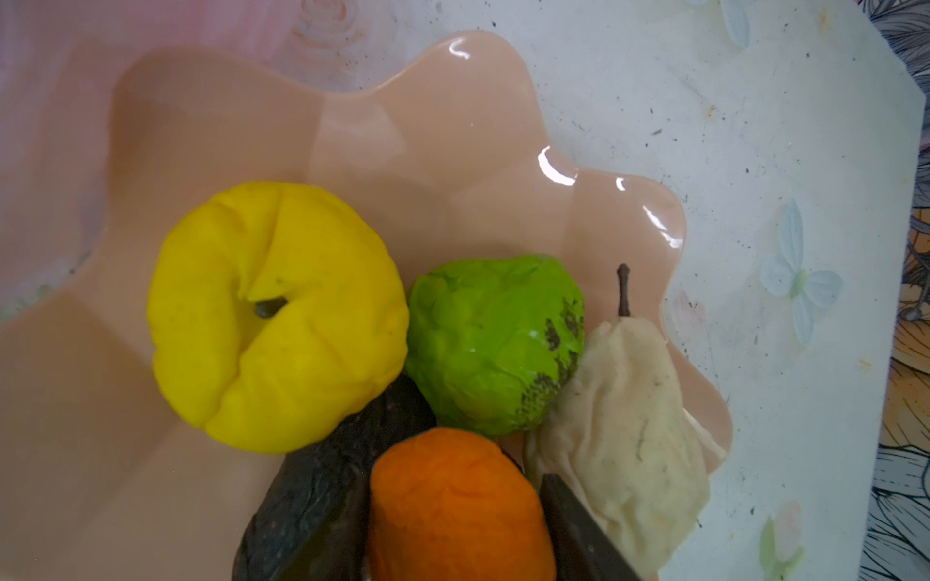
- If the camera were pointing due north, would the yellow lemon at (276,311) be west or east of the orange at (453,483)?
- West.
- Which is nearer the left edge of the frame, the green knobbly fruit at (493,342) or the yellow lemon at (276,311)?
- The yellow lemon.
